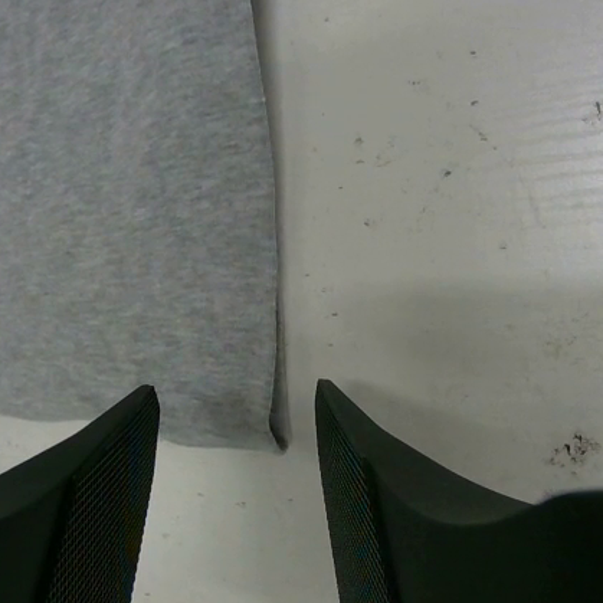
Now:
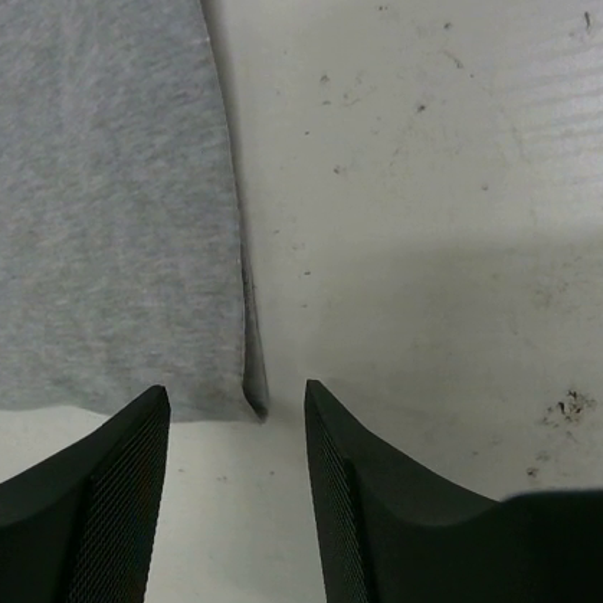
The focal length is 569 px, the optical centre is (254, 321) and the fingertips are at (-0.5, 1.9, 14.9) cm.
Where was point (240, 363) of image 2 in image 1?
[268, 398]
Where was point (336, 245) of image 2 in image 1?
[363, 291]
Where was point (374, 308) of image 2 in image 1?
[397, 351]
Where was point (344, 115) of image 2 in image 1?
[376, 175]
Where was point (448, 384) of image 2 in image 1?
[464, 423]
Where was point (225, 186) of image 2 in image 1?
[266, 233]
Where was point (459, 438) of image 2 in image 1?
[474, 472]
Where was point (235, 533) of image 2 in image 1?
[250, 557]
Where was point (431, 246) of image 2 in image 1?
[451, 297]
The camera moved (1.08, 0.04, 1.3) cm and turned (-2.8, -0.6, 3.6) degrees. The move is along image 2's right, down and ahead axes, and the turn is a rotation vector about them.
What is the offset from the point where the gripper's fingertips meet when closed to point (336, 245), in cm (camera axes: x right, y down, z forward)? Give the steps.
Match in image 1: (363, 291)
Lens distortion: small
Without the rotation = (363, 291) rotated by (2.8, 0.6, -3.6) degrees = (367, 256)
Disparity in x = 367 - 336 = 31 px
Pixels from centre = 367 - 254 = 113 px
Depth = (focal length · move right - pixels from centre · move ahead) / disparity = (569 · 1.08 - 113 · 1.3) / 31 = (614.52 - 146.9) / 31 = 467.62 / 31 = 15.1 cm
Right of the camera = (x - centre x) · depth / focal length = (336 - 254) · 15.1 / 569 = 2.2 cm
Down from the camera = (y - centre y) · depth / focal length = (245 - 321) · 15.1 / 569 = -2.0 cm
Offset = (right, down, depth) - fingertips = (2.2, -2.0, 15.1) - (-0.5, 1.9, 14.9) = (2.7, -3.9, 0.2) cm
Between the fingers? no
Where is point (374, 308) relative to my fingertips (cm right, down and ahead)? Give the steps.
Match in image 1: (397, 351)
Lens distortion: small
Without the rotation = (397, 351) rotated by (2.8, 0.6, -3.6) degrees = (404, 314)
Disparity in x = 404 - 374 = 30 px
Pixels from centre = 404 - 254 = 150 px
Depth = (focal length · move right - pixels from centre · move ahead) / disparity = (569 · 1.08 - 150 · 1.3) / 30 = (614.52 - 195) / 30 = 419.52 / 30 = 14.0 cm
Right of the camera = (x - centre x) · depth / focal length = (374 - 254) · 14.0 / 569 = 3.0 cm
Down from the camera = (y - centre y) · depth / focal length = (308 - 321) · 14.0 / 569 = -0.3 cm
Offset = (right, down, depth) - fingertips = (3.0, -0.3, 14.0) - (-0.5, 1.9, 14.9) = (3.5, -2.2, -0.9) cm
Between the fingers? no
